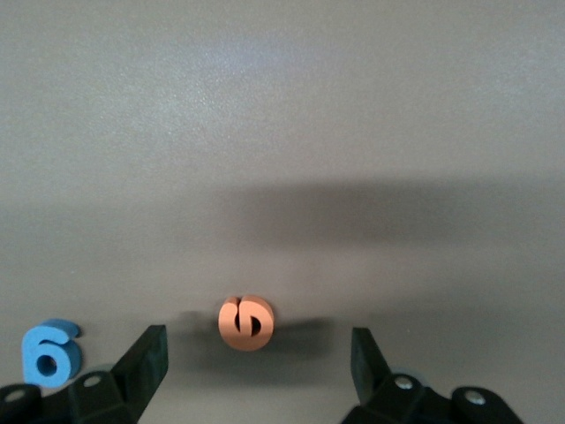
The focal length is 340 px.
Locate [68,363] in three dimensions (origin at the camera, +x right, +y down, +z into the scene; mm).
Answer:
(-106, 73, 165)

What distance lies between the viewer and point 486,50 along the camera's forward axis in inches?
5.65

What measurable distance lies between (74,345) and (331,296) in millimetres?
131

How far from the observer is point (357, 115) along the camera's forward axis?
0.150 m

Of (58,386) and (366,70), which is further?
(58,386)

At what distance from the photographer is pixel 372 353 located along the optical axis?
0.408 ft

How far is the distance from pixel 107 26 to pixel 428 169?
0.154m

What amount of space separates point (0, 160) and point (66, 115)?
39 millimetres

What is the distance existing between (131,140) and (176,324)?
0.299 ft

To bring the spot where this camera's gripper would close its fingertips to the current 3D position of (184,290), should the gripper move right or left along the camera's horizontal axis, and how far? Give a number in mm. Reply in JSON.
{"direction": "left", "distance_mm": 38}

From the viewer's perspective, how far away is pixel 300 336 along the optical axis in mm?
168

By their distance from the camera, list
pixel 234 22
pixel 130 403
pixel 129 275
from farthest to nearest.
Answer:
pixel 129 275
pixel 234 22
pixel 130 403

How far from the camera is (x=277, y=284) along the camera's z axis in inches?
6.44

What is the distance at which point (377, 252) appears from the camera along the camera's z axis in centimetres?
15.9

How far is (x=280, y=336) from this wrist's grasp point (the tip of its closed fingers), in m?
0.010

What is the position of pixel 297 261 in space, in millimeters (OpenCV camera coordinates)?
(6, 23, 161)

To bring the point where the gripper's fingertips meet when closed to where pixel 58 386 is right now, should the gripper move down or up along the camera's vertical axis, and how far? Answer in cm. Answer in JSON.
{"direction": "down", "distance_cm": 3.0}

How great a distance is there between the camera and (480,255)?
0.519 ft

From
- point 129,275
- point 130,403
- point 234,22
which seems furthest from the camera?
point 129,275

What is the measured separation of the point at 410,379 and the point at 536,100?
0.422 ft

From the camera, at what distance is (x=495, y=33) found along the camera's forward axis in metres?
0.142

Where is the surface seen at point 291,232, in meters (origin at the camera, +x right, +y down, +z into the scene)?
(0.003, 0.009, 0.159)

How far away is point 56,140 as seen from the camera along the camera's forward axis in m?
0.156

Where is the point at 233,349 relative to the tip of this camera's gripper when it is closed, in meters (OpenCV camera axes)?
(-0.015, 0.008, 0.006)

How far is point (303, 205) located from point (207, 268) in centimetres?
5.5

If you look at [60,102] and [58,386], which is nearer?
[60,102]

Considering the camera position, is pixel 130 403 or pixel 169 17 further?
pixel 169 17
